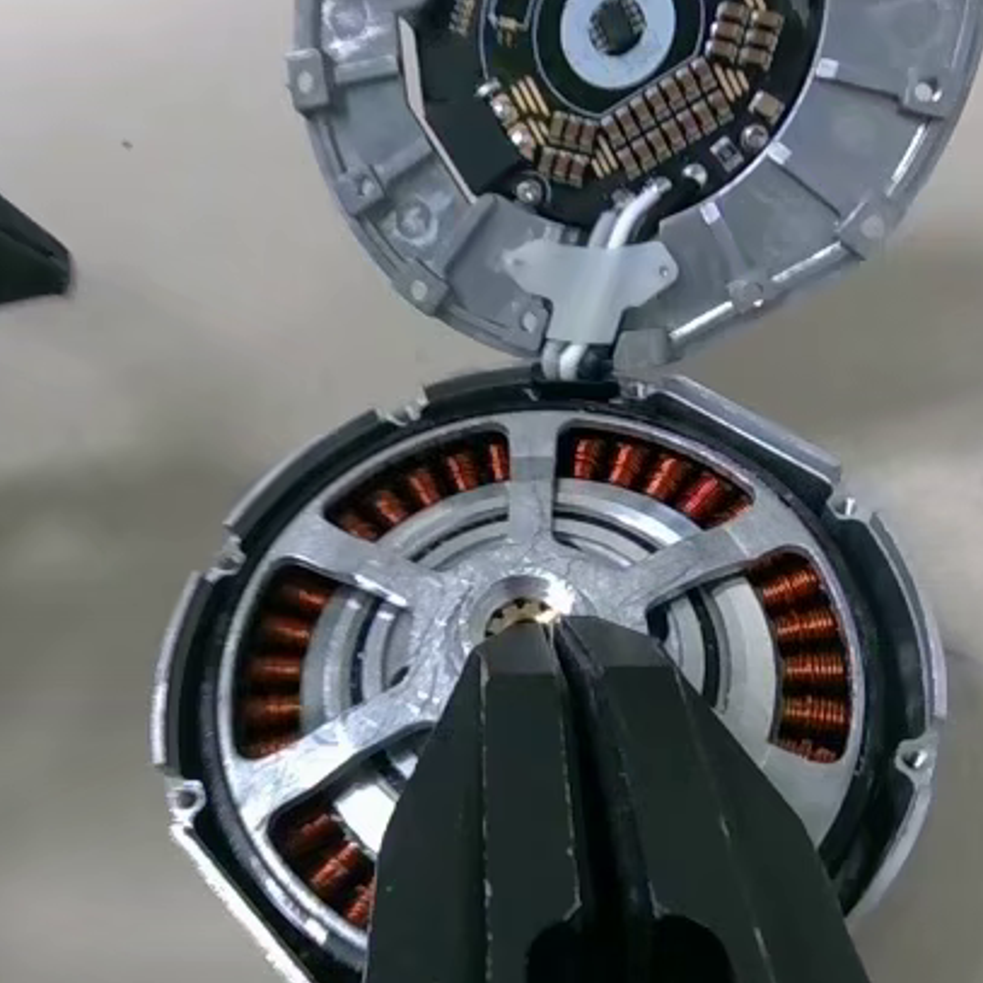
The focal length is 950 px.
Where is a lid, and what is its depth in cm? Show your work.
Pixel: (590, 165)
Endpoints: (324, 173), (926, 173)
Apparent span = 926 - 324 = 602 px
Physical span: about 8.2 cm
Depth = focal length * physical span / apparent span = 950 * 8.2 / 602 = 12.9 cm
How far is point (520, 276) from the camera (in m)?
0.136
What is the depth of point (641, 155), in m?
0.131
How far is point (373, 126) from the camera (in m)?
0.136
